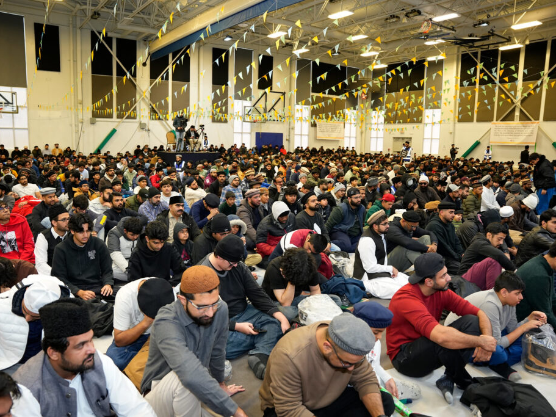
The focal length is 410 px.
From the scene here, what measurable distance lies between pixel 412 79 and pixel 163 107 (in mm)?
14604

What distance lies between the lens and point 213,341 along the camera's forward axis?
8.01 ft

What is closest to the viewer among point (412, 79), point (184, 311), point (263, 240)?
point (184, 311)

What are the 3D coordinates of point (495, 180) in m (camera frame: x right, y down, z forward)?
(5.07, -0.66, 9.67)

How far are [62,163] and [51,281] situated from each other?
38.7ft

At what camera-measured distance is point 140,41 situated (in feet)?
65.5

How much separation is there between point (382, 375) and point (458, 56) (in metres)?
23.9

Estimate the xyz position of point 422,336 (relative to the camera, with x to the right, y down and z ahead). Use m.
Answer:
(1.07, 0.95, 3.06)

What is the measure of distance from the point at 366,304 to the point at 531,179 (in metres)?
11.3

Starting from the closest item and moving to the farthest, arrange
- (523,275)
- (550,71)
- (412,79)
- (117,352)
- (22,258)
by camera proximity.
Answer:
1. (117,352)
2. (523,275)
3. (22,258)
4. (550,71)
5. (412,79)

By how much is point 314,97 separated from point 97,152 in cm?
1343

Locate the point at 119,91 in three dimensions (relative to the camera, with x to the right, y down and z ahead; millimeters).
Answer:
(-7636, -5628, 19721)

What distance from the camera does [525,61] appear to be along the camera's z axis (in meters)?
20.5

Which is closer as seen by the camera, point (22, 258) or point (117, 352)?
point (117, 352)

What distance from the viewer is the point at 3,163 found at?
11.5 meters

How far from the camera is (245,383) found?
3.09m

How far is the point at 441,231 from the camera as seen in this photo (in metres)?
5.65

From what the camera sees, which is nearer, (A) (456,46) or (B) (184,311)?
(B) (184,311)

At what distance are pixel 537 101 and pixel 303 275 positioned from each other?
867 inches

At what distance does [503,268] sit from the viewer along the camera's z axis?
4760mm

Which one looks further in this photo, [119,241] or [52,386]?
[119,241]

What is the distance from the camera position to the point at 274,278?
3.63 meters

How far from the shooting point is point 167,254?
4203 millimetres
